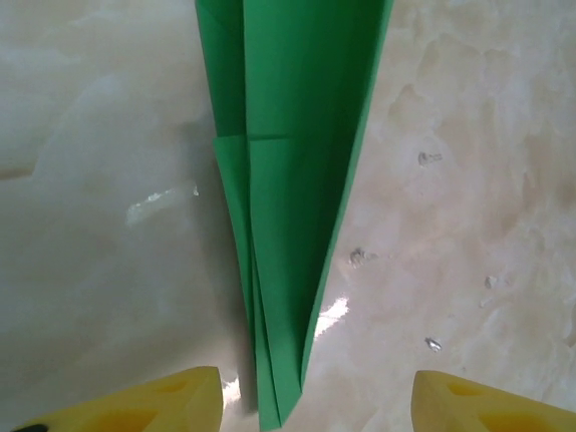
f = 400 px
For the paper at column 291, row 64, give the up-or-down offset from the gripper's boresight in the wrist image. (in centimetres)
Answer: Target offset 6.8 cm up.
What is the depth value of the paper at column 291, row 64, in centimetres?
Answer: About 12.7 cm.
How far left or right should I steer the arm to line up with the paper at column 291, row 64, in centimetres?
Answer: Looks like 0.9 cm to the left.
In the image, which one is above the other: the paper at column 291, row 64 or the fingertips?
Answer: The paper at column 291, row 64 appears above the fingertips in the image.
